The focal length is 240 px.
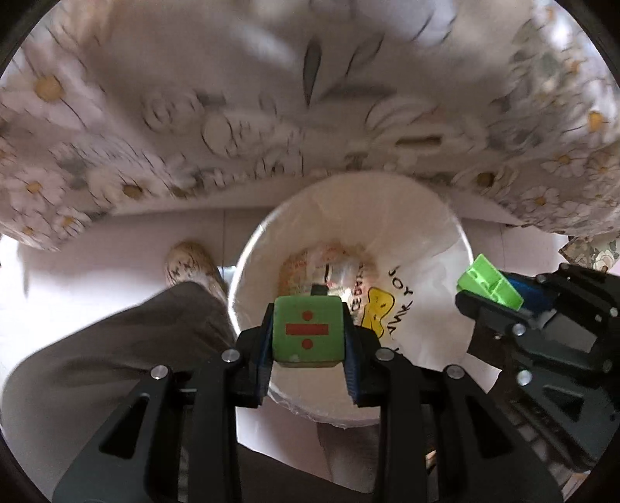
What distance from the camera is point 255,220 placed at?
482mm

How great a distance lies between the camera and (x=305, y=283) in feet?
1.473

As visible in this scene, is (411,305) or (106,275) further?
(106,275)

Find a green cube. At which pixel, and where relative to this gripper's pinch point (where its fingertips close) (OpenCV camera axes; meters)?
(307,332), offset (0.001, -0.005, -0.043)

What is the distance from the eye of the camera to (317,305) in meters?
0.094

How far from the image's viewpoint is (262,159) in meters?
0.149

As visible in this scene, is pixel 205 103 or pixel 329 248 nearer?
pixel 205 103

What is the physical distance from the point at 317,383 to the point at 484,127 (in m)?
0.245

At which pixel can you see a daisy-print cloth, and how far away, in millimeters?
(193,128), 100 millimeters

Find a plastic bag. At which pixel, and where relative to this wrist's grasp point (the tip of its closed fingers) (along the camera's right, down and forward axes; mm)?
(419, 309), offset (151, 41, 157)

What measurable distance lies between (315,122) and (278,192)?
0.137 metres

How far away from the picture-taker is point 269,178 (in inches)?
7.59

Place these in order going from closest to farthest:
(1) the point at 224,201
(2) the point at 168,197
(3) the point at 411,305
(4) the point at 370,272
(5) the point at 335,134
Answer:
1. (5) the point at 335,134
2. (2) the point at 168,197
3. (1) the point at 224,201
4. (3) the point at 411,305
5. (4) the point at 370,272

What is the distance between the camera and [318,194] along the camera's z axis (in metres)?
0.202

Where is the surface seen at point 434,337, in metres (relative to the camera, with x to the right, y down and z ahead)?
(0.153, 0.102, 0.243)

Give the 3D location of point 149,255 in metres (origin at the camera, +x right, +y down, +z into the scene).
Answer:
(-0.346, 0.005, 0.441)

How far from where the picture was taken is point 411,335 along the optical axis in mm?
279

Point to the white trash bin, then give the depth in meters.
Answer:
(426,240), 0.256 meters

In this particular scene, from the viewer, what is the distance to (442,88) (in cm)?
6.9

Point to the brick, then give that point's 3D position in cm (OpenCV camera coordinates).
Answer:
(490, 280), at (10.6, 1.6, 10.6)

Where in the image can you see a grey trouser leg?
(135, 348)

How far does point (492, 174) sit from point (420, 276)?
0.533ft

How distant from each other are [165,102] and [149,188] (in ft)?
0.371
